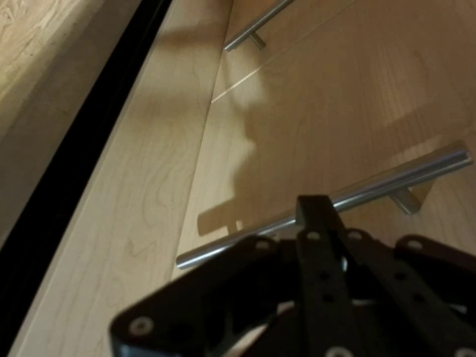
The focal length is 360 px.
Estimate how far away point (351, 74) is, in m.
0.30
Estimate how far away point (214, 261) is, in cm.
11.2
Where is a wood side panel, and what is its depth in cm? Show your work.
Pixel: (148, 208)
Edges: (97, 166), (186, 207)
Size in pixels = √((186 - 97)² + (207 - 166)²) = 98 px
Real size ≈ 9.1 cm
Depth = focal length × real size / size in pixels = 360 × 9.1 / 98 = 33.4 cm
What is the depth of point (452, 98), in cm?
21.9
